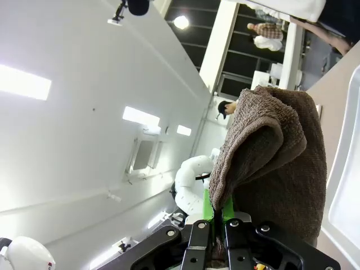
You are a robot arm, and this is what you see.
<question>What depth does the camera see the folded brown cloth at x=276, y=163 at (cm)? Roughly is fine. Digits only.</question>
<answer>11</answer>
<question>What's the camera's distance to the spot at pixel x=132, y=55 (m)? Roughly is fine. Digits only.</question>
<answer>2.42</answer>
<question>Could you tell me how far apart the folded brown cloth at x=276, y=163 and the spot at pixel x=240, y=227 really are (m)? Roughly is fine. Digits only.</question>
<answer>0.04</answer>
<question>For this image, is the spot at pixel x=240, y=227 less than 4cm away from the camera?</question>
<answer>Nope</answer>
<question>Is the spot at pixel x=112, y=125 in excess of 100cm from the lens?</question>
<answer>Yep</answer>
